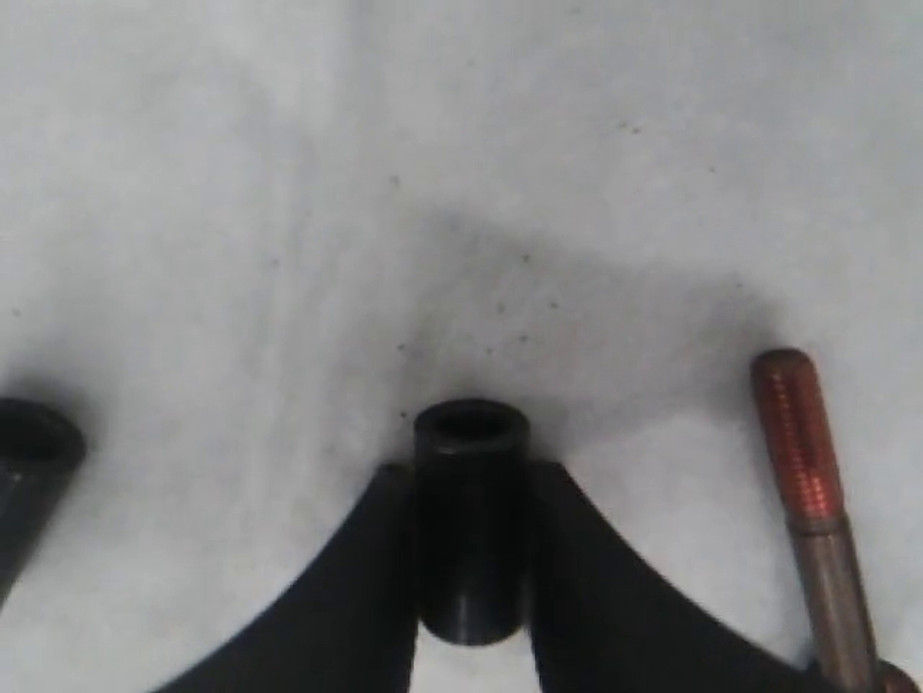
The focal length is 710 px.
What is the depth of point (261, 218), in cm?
11.0
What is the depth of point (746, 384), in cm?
12.4
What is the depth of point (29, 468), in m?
0.104
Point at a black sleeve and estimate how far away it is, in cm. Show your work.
Position in the image: (472, 550)
Edges: (466, 644), (473, 399)
Size in the image = √((473 − 466)² + (644 − 399)²) = 245 px
Actual size ≈ 3.7 cm
Depth = focal length × actual size / size in the image = 710 × 3.7 / 245 = 10.7 cm
